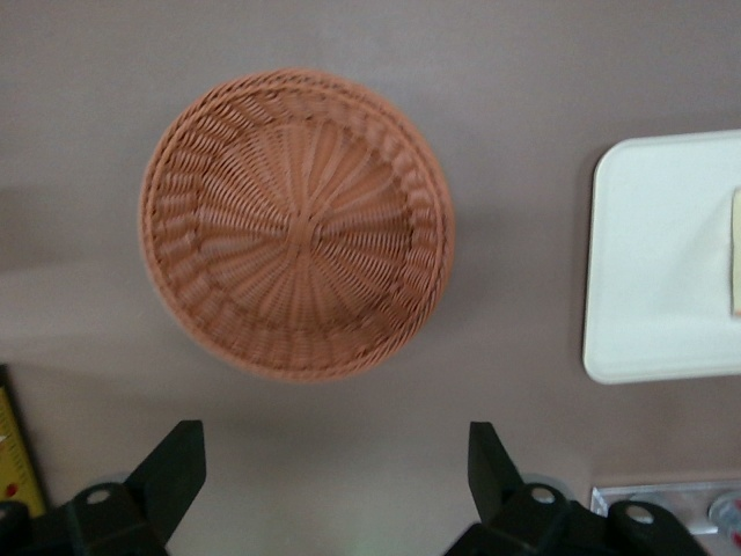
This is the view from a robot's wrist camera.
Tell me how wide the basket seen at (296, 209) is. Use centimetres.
About 28.8 centimetres.

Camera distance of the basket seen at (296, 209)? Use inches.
About 17.8 inches.

